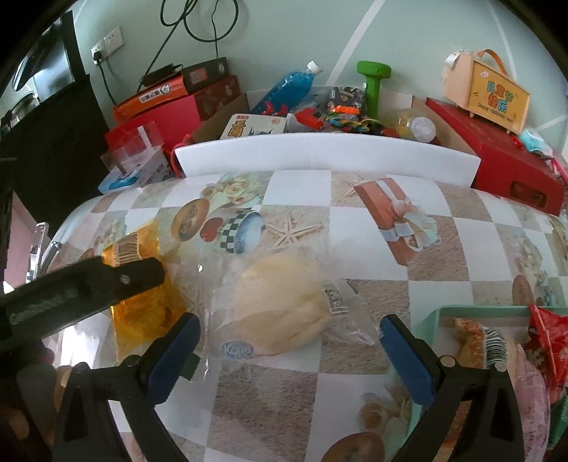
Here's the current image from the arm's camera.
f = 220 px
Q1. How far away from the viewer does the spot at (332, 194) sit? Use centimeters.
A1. Depth: 19.5 cm.

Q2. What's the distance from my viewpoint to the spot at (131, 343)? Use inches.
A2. 4.6 in from the camera.

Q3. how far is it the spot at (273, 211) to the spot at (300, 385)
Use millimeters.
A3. I'd say 140 mm.

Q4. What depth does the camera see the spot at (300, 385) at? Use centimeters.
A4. The depth is 11.3 cm.

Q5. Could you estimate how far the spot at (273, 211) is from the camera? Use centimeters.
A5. It's about 19.1 cm away.

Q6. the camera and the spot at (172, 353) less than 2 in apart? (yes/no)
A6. no

